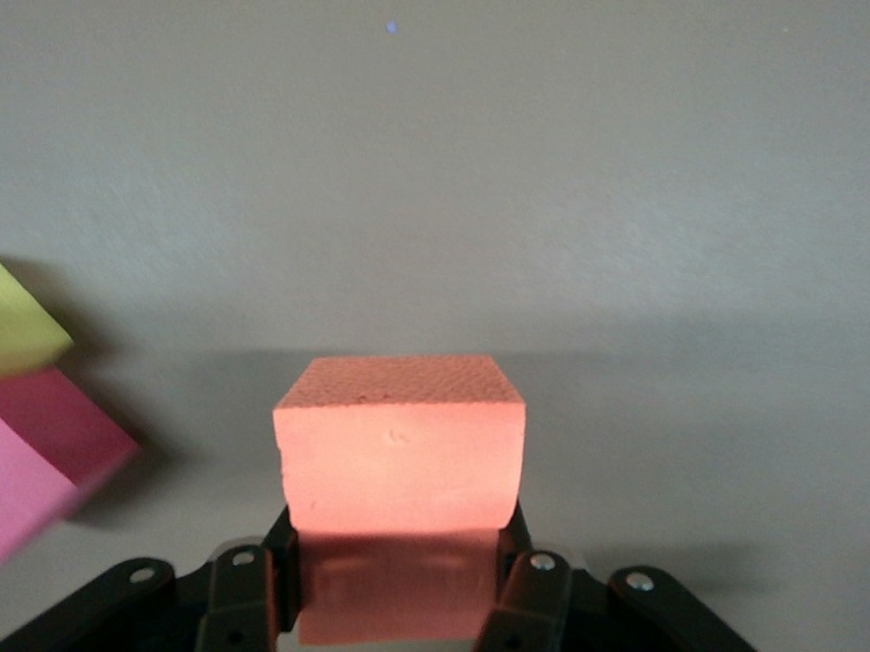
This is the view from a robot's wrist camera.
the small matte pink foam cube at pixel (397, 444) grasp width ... 2.2 in
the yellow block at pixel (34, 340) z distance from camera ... 9.6 in
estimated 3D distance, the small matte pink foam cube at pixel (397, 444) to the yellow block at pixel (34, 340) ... 8.6 in
